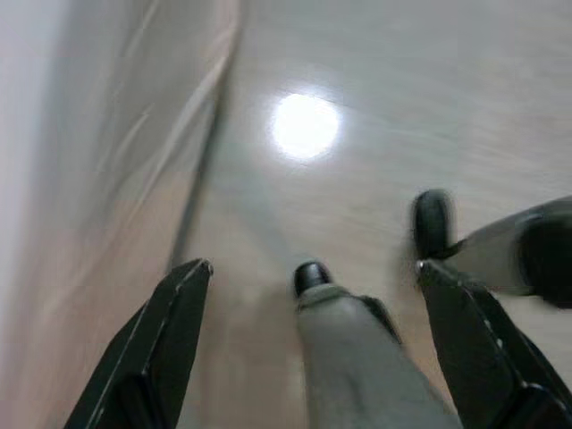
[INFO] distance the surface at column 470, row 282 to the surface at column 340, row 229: 0.579 meters.
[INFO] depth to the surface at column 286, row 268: 0.666 meters.
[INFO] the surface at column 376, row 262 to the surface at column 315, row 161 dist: 0.217 meters.
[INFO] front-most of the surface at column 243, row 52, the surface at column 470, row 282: The surface at column 470, row 282.
